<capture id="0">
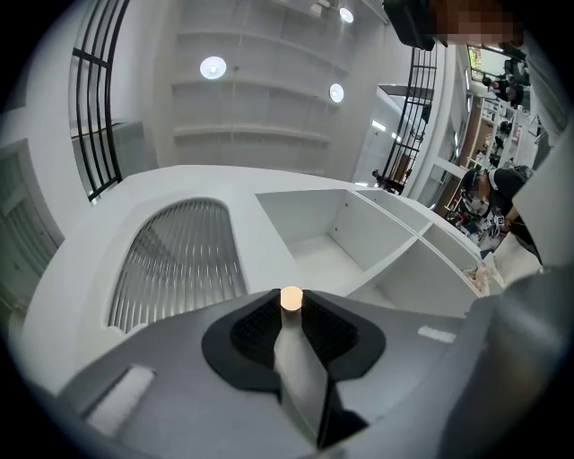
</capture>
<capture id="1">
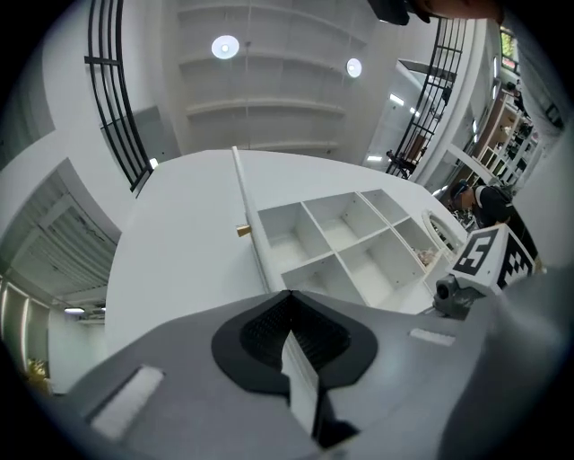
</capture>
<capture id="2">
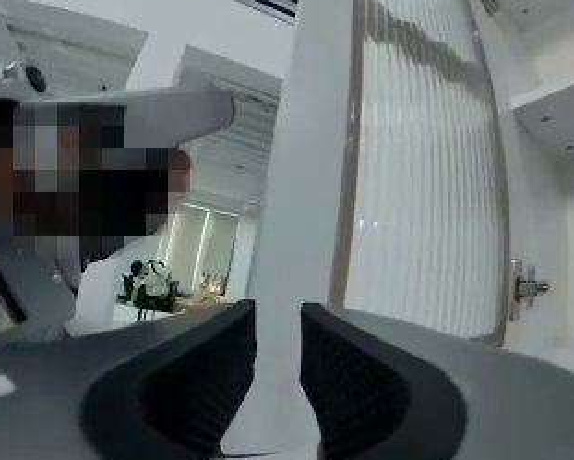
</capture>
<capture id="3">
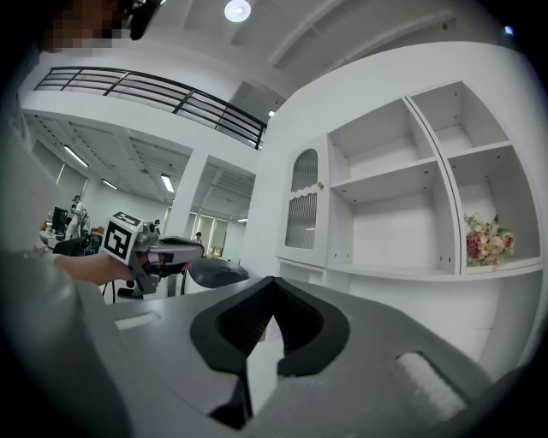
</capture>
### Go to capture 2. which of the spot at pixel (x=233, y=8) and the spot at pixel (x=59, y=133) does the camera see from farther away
the spot at pixel (x=233, y=8)

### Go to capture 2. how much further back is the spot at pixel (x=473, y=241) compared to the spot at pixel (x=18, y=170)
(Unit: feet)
The spot at pixel (x=473, y=241) is 0.4 feet farther back.

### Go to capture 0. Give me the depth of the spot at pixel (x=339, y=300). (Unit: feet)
0.3 feet from the camera.

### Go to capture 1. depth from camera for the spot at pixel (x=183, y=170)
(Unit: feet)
I'd estimate 3.9 feet.

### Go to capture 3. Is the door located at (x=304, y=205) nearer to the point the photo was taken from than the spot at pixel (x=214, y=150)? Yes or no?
Yes

